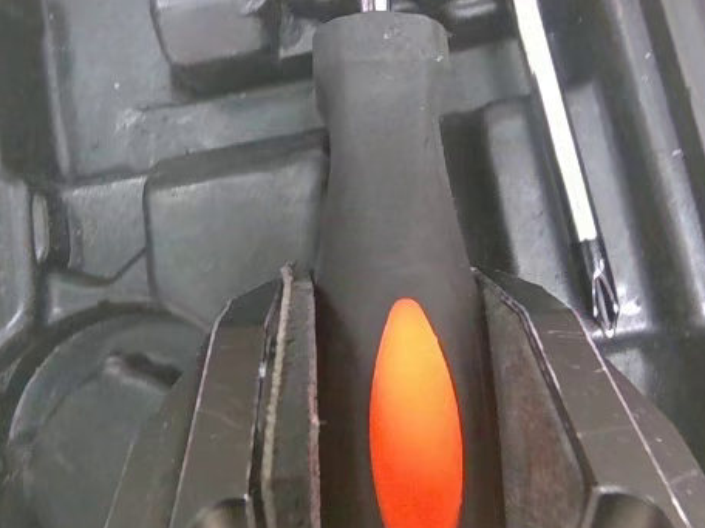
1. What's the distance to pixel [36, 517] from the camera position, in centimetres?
It's roughly 11.8 cm from the lens.
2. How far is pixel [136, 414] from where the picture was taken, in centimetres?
The camera is 11.5 cm from pixel [136, 414].
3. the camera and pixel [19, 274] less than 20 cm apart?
Yes.
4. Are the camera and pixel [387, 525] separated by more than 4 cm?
Yes.
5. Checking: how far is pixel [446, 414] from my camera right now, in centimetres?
Pixel [446, 414] sits about 7.6 cm away.
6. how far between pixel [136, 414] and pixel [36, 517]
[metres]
The distance is about 0.029 m.
